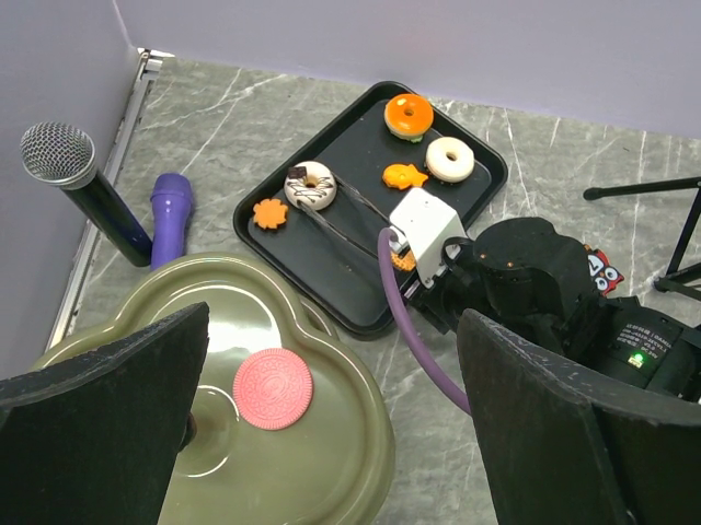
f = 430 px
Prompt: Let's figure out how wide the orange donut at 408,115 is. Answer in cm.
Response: 7

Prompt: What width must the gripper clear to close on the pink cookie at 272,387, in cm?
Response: 4

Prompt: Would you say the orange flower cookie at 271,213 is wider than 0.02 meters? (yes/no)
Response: yes

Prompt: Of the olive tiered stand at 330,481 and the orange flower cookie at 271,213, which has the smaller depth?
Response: olive tiered stand

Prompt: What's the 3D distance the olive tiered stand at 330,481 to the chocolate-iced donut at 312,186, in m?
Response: 0.40

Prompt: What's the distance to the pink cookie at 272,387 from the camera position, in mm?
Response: 240

